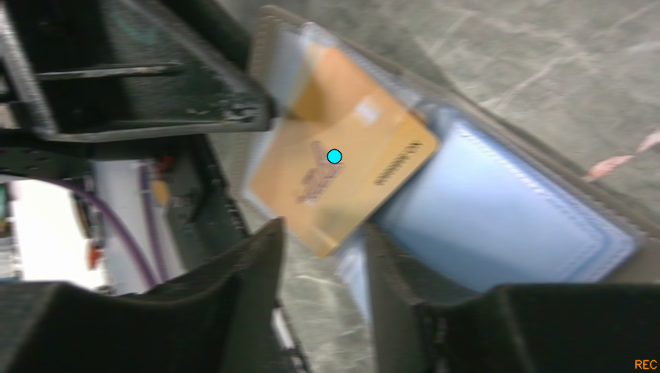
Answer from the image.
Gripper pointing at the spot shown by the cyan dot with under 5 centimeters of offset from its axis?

yep

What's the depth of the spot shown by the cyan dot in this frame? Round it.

14 centimeters

